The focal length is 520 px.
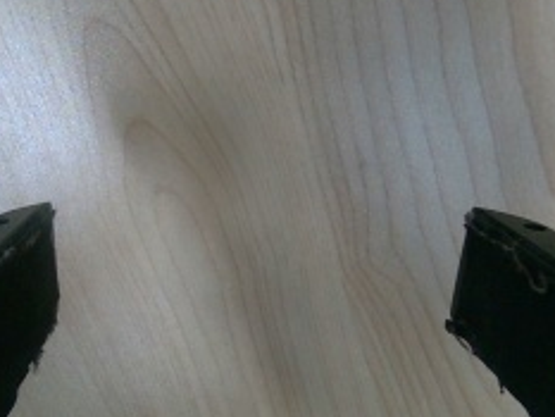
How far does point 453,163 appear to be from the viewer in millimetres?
167

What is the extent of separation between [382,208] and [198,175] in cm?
5.8

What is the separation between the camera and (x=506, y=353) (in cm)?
9.4

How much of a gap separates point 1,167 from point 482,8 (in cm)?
14.3

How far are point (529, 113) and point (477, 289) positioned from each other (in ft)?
0.286

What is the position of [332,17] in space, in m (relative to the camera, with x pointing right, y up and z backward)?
(0.014, 0.052, -0.146)

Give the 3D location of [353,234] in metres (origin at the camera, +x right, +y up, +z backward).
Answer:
(0.023, -0.008, -0.168)

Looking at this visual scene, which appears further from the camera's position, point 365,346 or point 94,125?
point 365,346

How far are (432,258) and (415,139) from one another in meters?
0.041

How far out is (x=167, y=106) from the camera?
14.4 cm

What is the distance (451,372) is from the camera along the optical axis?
0.193 metres

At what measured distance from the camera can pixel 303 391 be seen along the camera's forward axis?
0.183m

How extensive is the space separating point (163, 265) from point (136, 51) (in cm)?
6.4

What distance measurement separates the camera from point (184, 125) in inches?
5.76

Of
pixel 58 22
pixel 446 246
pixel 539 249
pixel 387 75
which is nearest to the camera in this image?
pixel 539 249

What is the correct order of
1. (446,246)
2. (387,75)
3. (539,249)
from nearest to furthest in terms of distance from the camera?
(539,249) < (387,75) < (446,246)

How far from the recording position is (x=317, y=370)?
7.15 inches

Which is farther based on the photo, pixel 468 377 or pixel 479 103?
pixel 468 377

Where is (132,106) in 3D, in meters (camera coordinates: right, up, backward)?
(-0.041, 0.029, -0.142)

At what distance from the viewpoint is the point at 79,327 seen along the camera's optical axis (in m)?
0.159

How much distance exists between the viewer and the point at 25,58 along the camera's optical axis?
0.132 metres

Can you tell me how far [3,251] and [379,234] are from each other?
0.119m
